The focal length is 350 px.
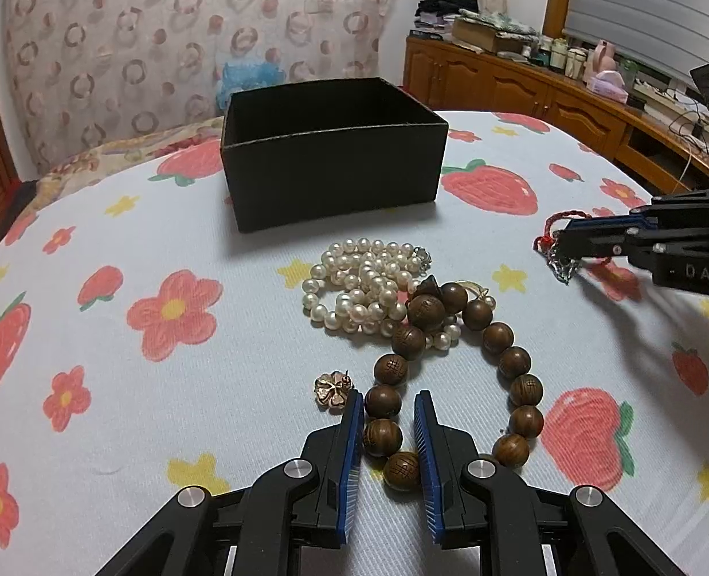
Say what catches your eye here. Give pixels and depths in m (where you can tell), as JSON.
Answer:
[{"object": "gold flower earring", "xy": [333, 389], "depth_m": 0.130}, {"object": "brown wooden bead bracelet", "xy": [451, 366]}, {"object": "black box", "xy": [333, 154], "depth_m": 0.182}, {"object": "pearl strand", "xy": [368, 283]}, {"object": "wooden cabinet", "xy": [534, 91], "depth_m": 1.187}]

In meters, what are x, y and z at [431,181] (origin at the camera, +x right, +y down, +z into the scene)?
(0.047, -0.068, 0.212)

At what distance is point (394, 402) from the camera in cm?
11.9

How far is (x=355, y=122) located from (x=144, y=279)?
211 millimetres

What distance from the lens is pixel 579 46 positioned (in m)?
1.242

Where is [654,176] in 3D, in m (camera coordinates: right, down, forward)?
(0.989, -0.409, 0.823)

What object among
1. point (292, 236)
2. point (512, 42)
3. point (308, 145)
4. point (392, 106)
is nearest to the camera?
point (308, 145)

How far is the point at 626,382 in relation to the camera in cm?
13.0

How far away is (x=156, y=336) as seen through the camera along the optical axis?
0.151m

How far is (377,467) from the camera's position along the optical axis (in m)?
0.112

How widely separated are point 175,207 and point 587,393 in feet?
0.908

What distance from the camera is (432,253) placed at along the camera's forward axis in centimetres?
19.1

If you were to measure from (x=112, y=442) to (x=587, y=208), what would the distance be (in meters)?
0.345

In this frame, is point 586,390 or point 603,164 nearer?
point 586,390

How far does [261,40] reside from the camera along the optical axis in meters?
1.585

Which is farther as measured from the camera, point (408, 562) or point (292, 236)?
point (292, 236)

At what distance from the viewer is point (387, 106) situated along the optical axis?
10.34 inches

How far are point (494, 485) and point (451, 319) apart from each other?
0.091m
